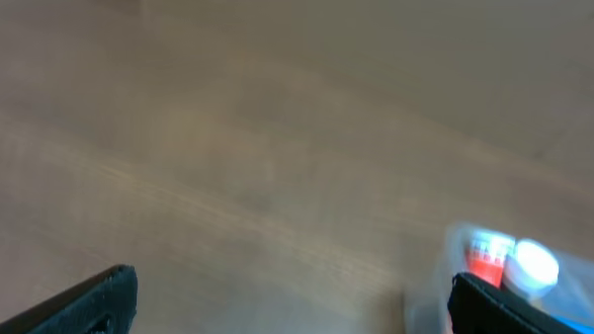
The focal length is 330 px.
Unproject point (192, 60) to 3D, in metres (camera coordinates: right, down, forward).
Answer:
(-0.162, -0.166, 0.509)

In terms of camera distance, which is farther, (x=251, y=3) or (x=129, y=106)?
(x=251, y=3)

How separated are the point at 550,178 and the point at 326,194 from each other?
44.1cm

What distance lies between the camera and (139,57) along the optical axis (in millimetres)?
474

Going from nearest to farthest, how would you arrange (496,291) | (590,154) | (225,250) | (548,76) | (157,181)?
(496,291) → (225,250) → (157,181) → (548,76) → (590,154)

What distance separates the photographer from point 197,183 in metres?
0.338

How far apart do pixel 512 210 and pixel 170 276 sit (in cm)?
45.4

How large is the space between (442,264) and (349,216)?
11.2 centimetres

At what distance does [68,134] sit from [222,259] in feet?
0.697

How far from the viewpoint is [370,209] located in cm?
38.4

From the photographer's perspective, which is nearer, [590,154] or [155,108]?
[155,108]

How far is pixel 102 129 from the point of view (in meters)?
0.353

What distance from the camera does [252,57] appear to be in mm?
573

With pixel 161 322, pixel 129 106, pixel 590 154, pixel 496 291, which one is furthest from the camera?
pixel 590 154

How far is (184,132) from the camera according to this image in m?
0.388

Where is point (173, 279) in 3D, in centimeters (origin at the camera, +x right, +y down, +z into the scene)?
(-9.9, 9.0, 26.0)

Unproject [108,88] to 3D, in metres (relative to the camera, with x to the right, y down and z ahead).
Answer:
(-0.235, -0.098, 0.405)

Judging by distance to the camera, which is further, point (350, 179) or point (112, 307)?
point (350, 179)

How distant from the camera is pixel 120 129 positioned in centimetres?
36.1

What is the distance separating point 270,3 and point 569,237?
58.1 cm

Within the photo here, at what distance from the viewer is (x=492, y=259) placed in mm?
243

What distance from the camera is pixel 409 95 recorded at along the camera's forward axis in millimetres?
616

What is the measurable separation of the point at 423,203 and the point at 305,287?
0.208 meters
